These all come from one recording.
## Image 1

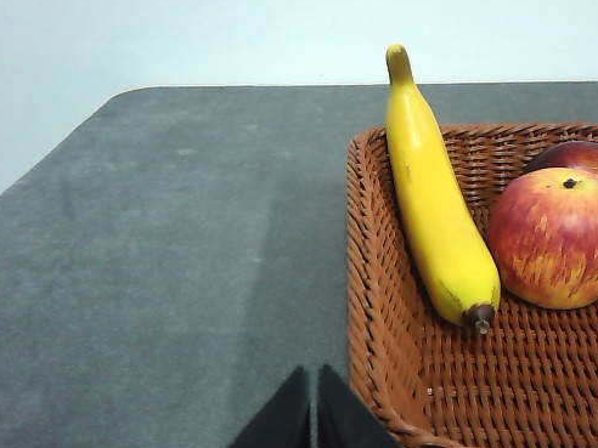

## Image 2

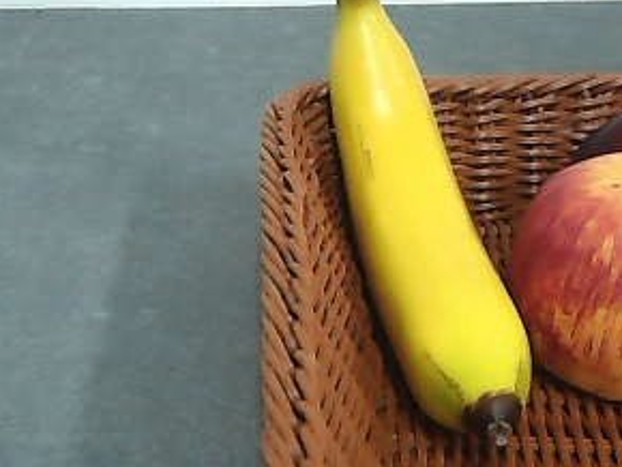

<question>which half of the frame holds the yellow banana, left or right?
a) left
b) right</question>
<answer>b</answer>
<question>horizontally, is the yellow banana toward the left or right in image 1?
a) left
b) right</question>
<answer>b</answer>
